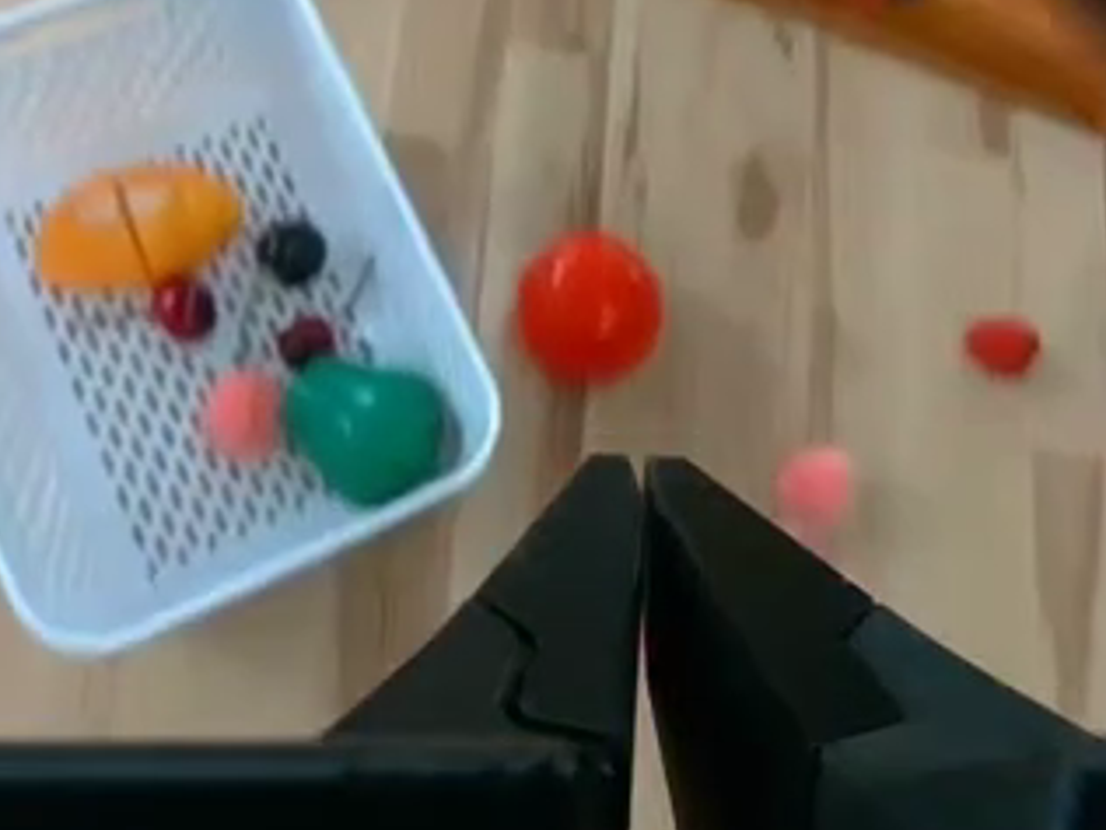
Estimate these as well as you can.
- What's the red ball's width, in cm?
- 5.3 cm
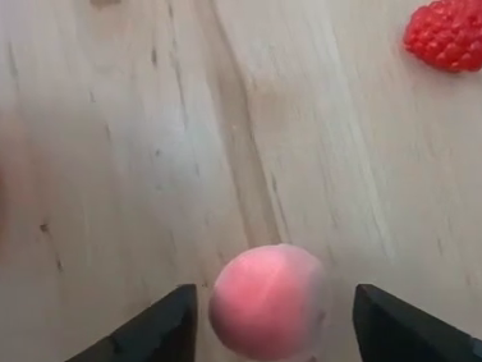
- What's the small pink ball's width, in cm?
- 2.8 cm
